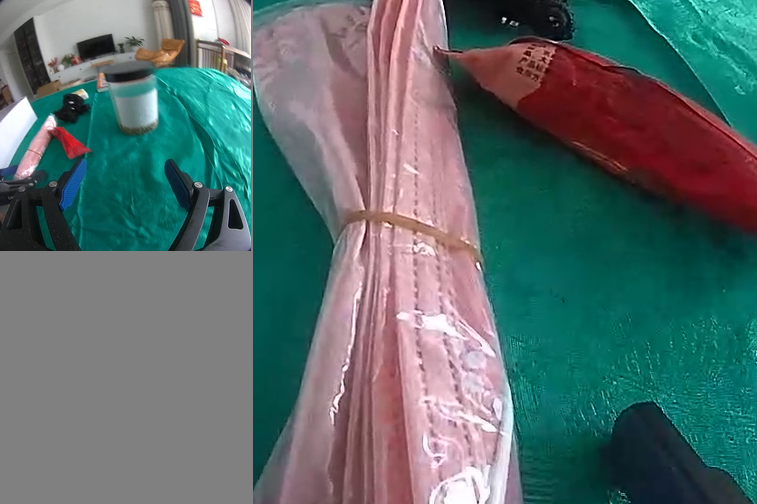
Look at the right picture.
* **greater camera distance (the spot at (478, 490), the spot at (656, 178)):** the spot at (656, 178)
* **the red pouch seen at (646, 131) distance from lens:** 147 mm
* **d(the spot at (275, 36), the red pouch seen at (646, 131)):** 111 mm
* **camera-to-spot at (435, 151) distance:** 119 mm
* **depth margin the spot at (671, 8) over the spot at (464, 485):** 162 mm
